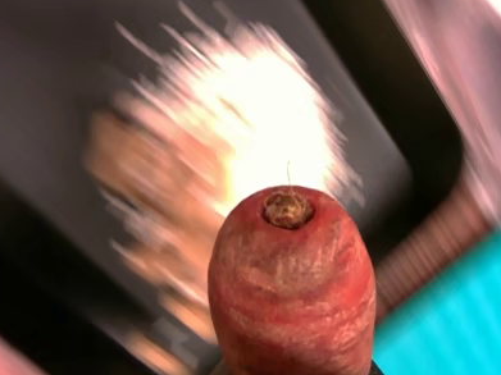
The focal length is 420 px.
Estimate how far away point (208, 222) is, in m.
0.192
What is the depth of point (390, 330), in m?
0.236
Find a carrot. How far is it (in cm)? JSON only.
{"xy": [290, 264], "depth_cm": 6.3}
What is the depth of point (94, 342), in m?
0.187
